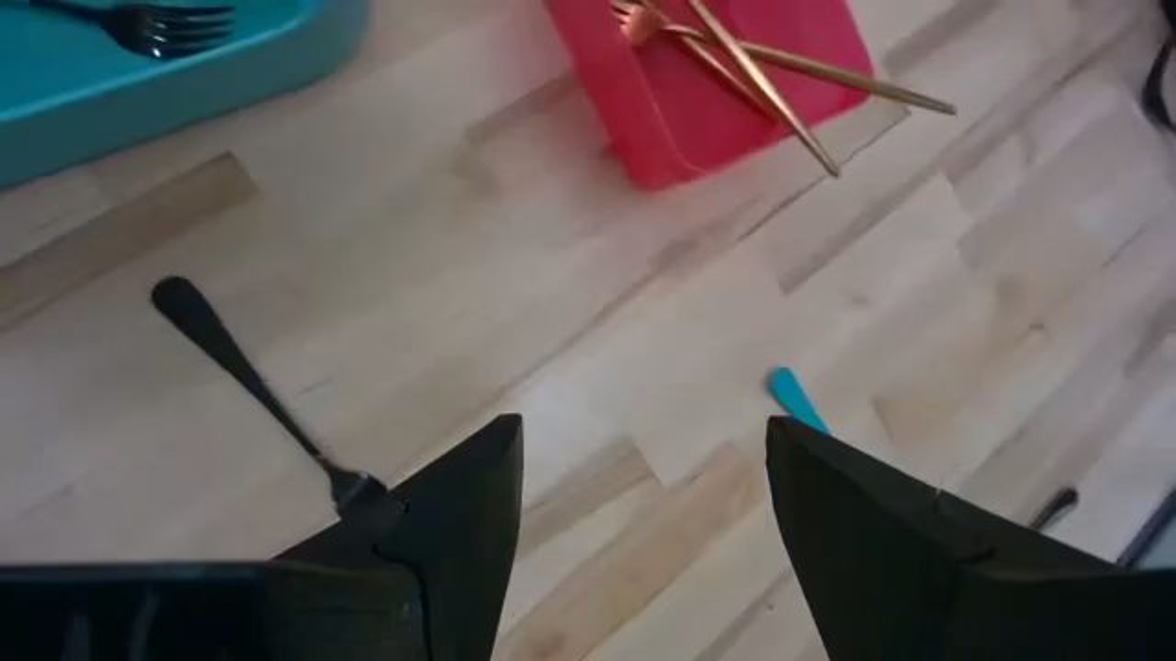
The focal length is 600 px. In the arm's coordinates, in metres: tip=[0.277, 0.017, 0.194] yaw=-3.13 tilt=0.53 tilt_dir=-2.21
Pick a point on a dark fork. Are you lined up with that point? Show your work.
Dark fork: pixel (166, 33)
Where the gripper would land: (482, 397)
Offset right in the picture ≈ -0.140 m
Offset up in the picture ≈ 0.160 m
Picture right, in the arm's axes = (cos(yaw), sin(yaw)) = (cos(-3.13), sin(-3.13)) = (-1.000, -0.012)
Picture up, in the arm's axes = (-sin(yaw), cos(yaw)) = (0.012, -1.000)
Move = offset right × picture right + offset up × picture up = -0.140 × (-1.000, -0.012) + 0.160 × (0.012, -1.000) = (0.142, -0.158) m
Goal = tip + move = (0.277, 0.017) + (0.142, -0.158) = (0.419, -0.141) m
Length of the move = √(0.142² + (-0.158)²) = 0.212 m
Lined up (within 0.02 m)? 0.212 ≥ 0.02, so no
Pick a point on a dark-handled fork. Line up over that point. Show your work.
Dark-handled fork: pixel (180, 303)
Where the gripper would land: (482, 397)
Offset right in the picture ≈ -0.133 m
Offset up in the picture ≈ 0.043 m
Picture right, in the arm's axes = (cos(yaw), sin(yaw)) = (cos(-3.13), sin(-3.13)) = (-1.000, -0.012)
Picture up, in the arm's axes = (-sin(yaw), cos(yaw)) = (0.012, -1.000)
Move = offset right × picture right + offset up × picture up = -0.133 × (-1.000, -0.012) + 0.043 × (0.012, -1.000) = (0.134, -0.041) m
Goal = tip + move = (0.277, 0.017) + (0.134, -0.041) = (0.411, -0.024) m
Length of the move = √(0.134² + (-0.041)²) = 0.140 m
Lined up already (within 0.02 m)? 0.140 ≥ 0.02, so no
